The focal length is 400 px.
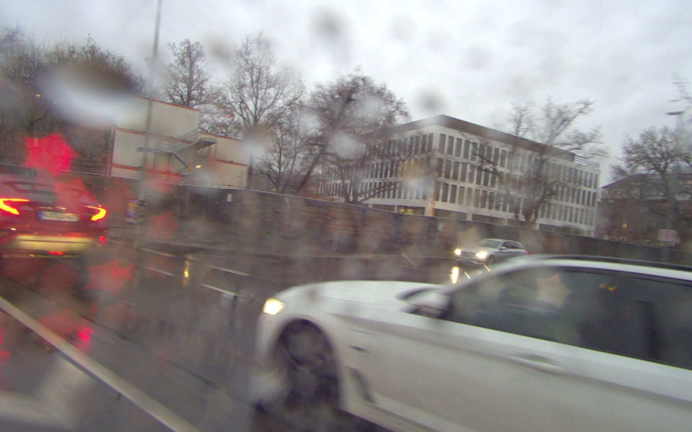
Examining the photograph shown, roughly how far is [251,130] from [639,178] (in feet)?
162

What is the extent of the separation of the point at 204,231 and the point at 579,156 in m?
27.1

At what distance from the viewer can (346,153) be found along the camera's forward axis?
21920 millimetres

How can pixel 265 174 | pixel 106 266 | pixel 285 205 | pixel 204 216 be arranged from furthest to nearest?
1. pixel 265 174
2. pixel 204 216
3. pixel 285 205
4. pixel 106 266

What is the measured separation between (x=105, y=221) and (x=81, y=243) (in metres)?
0.50

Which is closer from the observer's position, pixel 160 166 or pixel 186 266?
pixel 186 266

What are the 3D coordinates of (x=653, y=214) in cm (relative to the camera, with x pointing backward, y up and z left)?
(-5013, 20, -3909)

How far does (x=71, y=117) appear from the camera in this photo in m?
41.7

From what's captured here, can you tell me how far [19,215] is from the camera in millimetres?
6132

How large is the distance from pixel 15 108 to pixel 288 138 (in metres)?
36.6

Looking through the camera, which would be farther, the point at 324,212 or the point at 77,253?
the point at 324,212

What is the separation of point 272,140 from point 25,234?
2067 inches

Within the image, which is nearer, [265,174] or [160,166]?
[160,166]

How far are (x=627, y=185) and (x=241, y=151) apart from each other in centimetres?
4575

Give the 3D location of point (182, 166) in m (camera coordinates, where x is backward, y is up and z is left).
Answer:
(-34.78, 4.03, 14.05)

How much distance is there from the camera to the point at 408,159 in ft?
199

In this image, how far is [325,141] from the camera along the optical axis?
21.4 m

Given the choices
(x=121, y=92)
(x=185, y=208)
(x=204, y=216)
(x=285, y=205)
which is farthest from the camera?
(x=121, y=92)

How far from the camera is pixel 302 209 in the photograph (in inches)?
823

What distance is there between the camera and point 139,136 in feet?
108

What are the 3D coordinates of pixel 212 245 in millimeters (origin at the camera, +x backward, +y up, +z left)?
(-14810, -1040, 4896)

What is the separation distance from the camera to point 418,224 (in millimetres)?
24915

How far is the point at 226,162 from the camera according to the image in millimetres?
48698
